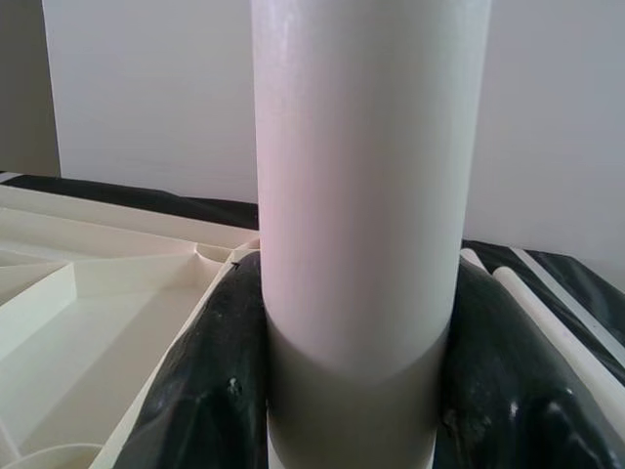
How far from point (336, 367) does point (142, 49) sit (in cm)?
51.9

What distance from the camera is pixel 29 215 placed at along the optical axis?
0.338m

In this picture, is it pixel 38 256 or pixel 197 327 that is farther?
pixel 38 256

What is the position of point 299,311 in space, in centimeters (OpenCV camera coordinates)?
(-0.2, 1.3, 6.1)

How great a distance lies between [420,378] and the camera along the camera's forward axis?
6.4cm

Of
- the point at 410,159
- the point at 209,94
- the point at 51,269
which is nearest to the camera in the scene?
the point at 410,159

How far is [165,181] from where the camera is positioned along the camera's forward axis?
51.4cm

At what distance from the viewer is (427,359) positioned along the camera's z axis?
0.064m

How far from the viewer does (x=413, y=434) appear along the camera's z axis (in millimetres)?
68

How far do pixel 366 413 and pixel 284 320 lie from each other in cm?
2.0

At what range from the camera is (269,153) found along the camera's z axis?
61 millimetres

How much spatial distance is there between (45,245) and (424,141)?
1.100ft

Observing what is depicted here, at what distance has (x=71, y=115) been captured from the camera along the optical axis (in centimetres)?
49.8

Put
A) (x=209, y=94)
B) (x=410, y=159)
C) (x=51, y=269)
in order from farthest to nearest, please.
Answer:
1. (x=209, y=94)
2. (x=51, y=269)
3. (x=410, y=159)

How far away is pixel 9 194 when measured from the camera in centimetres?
38.1

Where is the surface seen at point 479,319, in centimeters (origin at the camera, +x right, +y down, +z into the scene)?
(2.6, 1.4, 6.2)

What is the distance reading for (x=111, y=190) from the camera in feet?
1.652

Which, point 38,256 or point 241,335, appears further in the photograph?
point 38,256

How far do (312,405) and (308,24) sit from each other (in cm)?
5.8

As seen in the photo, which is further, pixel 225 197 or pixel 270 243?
pixel 225 197

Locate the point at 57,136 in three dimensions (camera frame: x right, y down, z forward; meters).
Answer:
(-0.330, -0.121, 0.505)

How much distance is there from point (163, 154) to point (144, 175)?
0.039 m
